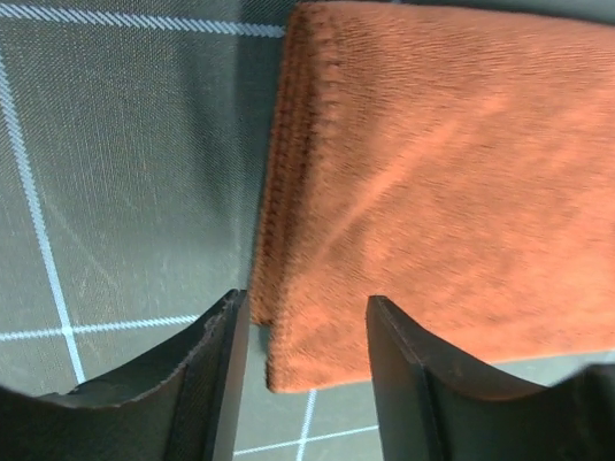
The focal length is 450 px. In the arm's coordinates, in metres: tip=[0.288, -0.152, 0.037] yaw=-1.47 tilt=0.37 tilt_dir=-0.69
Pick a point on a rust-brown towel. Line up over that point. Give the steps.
Rust-brown towel: at (475, 168)
Going straight down, the gripper lands at: (299, 283)
Offset right in the picture ≈ 0.061 m
Offset up in the picture ≈ 0.037 m
Picture right, in the arm's axes = (cos(yaw), sin(yaw)) = (cos(-1.47), sin(-1.47)) = (0.101, -0.995)
Picture up, in the arm's axes = (-sin(yaw), cos(yaw)) = (0.995, 0.101)
Move = offset right × picture right + offset up × picture up = 0.061 × (0.101, -0.995) + 0.037 × (0.995, 0.101) = (0.043, -0.057) m
Target = tip + move = (0.288, -0.152) + (0.043, -0.057) = (0.331, -0.209) m
Distance to move = √(0.043² + (-0.057)²) = 0.071 m
Lined up already (within 0.02 m)? 0.071 ≥ 0.02, so no
